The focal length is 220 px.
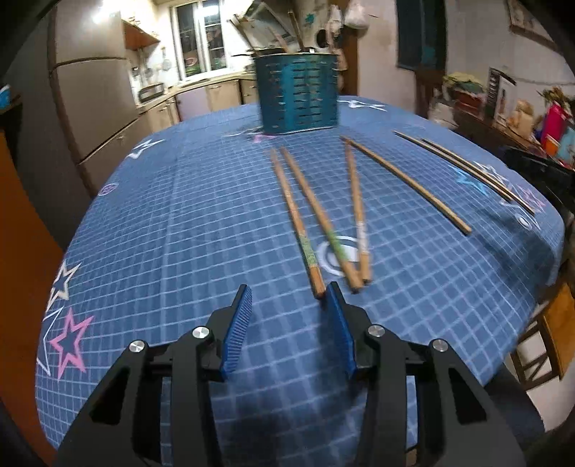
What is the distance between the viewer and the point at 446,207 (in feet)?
0.563

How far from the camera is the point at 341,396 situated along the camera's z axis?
0.278 feet

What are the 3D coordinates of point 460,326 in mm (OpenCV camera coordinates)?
(106, 55, 97)

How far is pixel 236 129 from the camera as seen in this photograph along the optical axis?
0.388 metres

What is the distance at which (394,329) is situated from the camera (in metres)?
0.107

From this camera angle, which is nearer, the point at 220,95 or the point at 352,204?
the point at 352,204

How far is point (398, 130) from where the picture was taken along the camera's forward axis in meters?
0.348

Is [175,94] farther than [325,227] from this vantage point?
Yes

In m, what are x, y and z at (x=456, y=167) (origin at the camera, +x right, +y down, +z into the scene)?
(0.242, -0.102, 0.240)

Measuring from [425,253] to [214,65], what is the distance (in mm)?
3563

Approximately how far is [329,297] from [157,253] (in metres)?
0.144

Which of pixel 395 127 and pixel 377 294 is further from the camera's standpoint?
pixel 395 127

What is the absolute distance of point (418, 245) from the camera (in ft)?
0.487

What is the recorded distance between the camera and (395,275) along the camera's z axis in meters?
0.132

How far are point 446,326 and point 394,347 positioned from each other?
0.232ft

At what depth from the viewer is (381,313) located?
0.115 m

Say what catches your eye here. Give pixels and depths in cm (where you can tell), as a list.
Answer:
- teal slotted holder (298, 97): 30.1 cm
- wooden chair (550, 331)
- blue star tablecloth (180, 223): 19.1 cm

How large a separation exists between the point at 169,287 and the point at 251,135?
0.973ft
